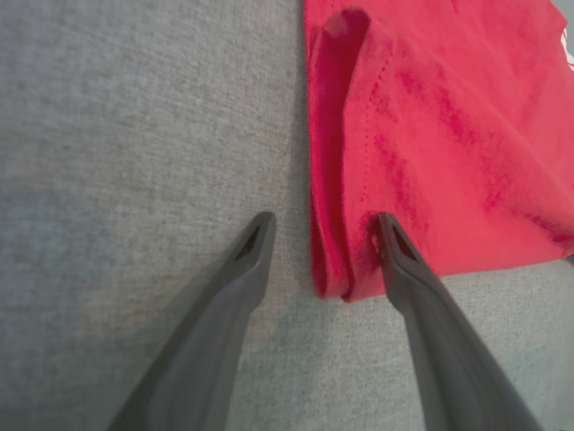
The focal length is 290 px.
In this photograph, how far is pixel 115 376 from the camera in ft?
0.240

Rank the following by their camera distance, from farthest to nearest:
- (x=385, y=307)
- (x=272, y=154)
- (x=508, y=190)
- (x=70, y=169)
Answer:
1. (x=508, y=190)
2. (x=385, y=307)
3. (x=272, y=154)
4. (x=70, y=169)

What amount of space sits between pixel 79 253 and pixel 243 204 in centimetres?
4.1

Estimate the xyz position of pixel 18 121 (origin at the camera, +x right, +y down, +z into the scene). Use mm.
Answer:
(-57, -20, 64)

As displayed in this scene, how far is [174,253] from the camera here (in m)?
0.080

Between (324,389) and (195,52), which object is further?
(324,389)

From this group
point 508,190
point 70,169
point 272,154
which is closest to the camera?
point 70,169

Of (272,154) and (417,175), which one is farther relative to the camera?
(417,175)

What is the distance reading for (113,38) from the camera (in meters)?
0.073

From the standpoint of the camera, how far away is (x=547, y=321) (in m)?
0.208

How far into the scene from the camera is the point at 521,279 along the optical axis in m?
0.185

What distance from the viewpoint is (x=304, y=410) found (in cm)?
9.9

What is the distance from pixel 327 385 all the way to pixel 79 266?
0.280 ft

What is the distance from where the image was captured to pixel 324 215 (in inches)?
3.98

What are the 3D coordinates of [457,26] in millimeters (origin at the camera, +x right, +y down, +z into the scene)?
(93, -104, 146)

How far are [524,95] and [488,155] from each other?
3.59 inches

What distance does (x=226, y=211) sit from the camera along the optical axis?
86 mm

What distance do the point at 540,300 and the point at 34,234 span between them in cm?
28.8

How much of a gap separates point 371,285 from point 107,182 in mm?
87

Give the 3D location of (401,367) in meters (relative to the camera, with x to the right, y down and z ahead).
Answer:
(0.048, 0.065, 0.121)

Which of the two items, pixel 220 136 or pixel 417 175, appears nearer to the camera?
pixel 220 136

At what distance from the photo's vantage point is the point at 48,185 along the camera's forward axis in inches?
2.65

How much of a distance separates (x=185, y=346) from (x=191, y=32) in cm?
8.1
